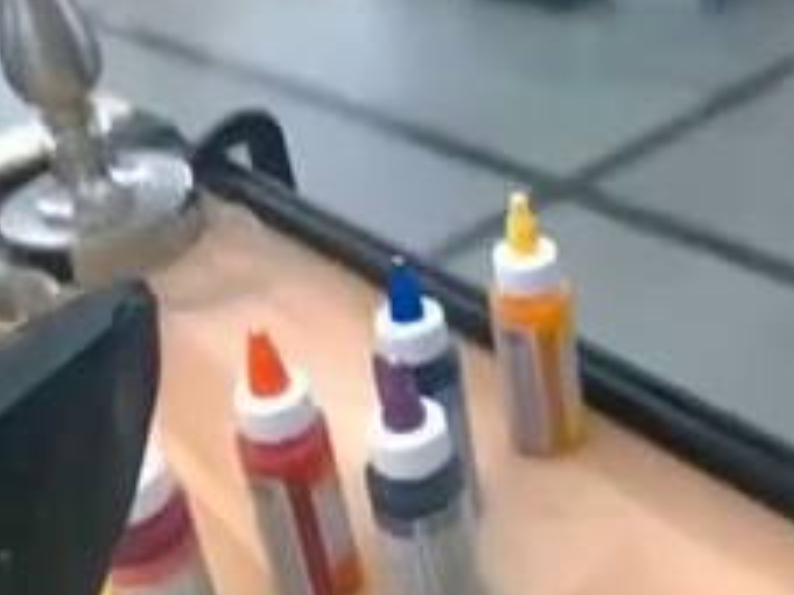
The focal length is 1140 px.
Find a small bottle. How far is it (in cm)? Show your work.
Pixel: (288, 460)
Edges: (248, 481), (333, 460)
Span in the image = sqrt((333 - 248)**2 + (481 - 460)**2) = 88 px
Actual span ~ 3.2 cm
Distance = focal length * actual span / span in the image = 1140 * 3.2 / 88 = 41.5 cm
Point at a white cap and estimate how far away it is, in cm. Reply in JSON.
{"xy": [414, 453], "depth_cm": 37.7}
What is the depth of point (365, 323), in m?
0.618
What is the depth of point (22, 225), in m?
0.708
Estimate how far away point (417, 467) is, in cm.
37.8
